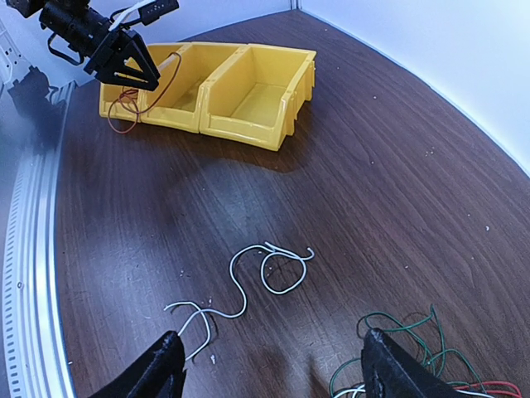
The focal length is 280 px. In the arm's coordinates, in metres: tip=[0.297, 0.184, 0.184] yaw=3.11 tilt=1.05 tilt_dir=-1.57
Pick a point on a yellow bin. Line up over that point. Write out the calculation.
Yellow bin: at (243, 93)
Where the gripper would land: (285, 365)
Offset right in the image ≈ -0.050 m
Offset up in the image ≈ 0.391 m
Image right, in the arm's axes = (cos(yaw), sin(yaw)) = (cos(3.11), sin(3.11)) = (-1.000, 0.032)
Image up, in the arm's axes = (-sin(yaw), cos(yaw)) = (-0.032, -1.000)
Move = offset right * image right + offset up * image up = -0.050 * (-1.000, 0.032) + 0.391 * (-0.032, -1.000) = (0.037, -0.393) m
New position = tip + move = (0.297, 0.184) + (0.037, -0.393) = (0.334, -0.209) m
Distance to move = sqrt(0.037^2 + (-0.393)^2) = 0.395 m
Lined up already (within 0.02 m)? 0.395 >= 0.02, so no
